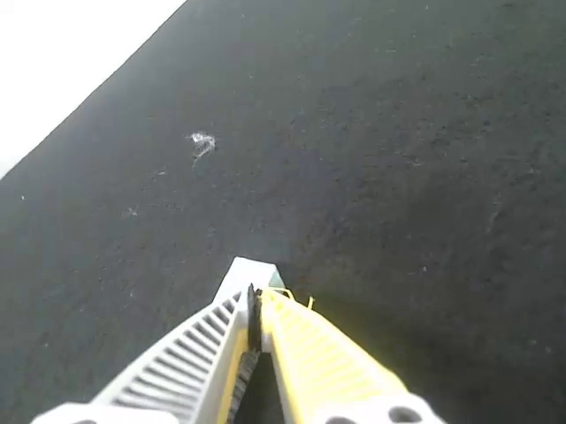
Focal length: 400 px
* **pixel (138, 378) distance from lens (inches):** 3
* **pixel (217, 269) range from camera (inches):** 7
* **pixel (360, 27) or pixel (81, 391) farther away:** pixel (360, 27)
* **pixel (560, 312) observed depth (inches):** 4
* **Distance (pixel (138, 378), pixel (560, 312)) (inches):** 4
